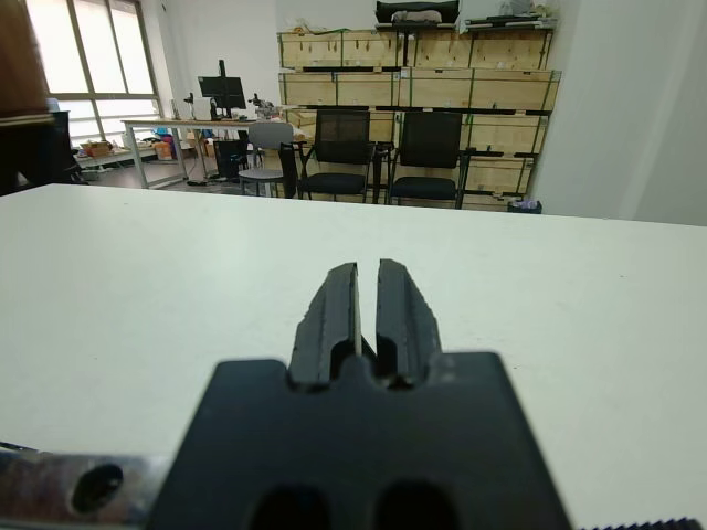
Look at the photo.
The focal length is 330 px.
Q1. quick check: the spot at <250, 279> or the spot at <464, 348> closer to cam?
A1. The spot at <464, 348>.

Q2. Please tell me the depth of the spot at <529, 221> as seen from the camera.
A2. 52.7 cm.

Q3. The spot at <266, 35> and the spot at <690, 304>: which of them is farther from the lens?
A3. The spot at <266, 35>.

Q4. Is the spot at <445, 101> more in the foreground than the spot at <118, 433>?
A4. Nope.

